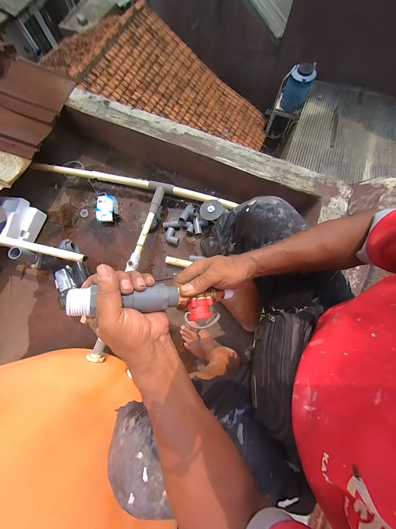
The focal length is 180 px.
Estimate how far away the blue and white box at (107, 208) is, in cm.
83.6
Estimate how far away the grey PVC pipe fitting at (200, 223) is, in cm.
81.6
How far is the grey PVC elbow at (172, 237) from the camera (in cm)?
80.3
